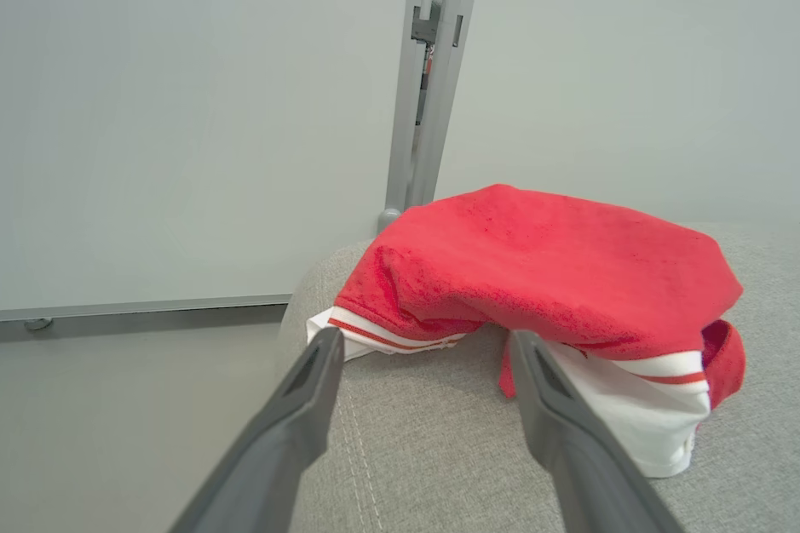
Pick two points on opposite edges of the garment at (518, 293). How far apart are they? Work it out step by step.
Actual size ≈ 20.9 cm
Opposite edges: (377, 238), (741, 380)
Apparent size = √((741 − 377)² + (380 − 238)²) = 391 px
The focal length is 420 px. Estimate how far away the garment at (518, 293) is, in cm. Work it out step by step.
Depth = focal length × actual size ÷ apparent size = 420 × 20.9 ÷ 391 = 22.5 cm
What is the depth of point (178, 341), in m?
0.698
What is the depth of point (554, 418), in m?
0.080
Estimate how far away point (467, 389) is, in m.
0.242
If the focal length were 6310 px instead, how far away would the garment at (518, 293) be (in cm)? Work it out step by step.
Depth = focal length × actual size ÷ apparent size = 6310 × 20.9 ÷ 391 = 337.3 cm
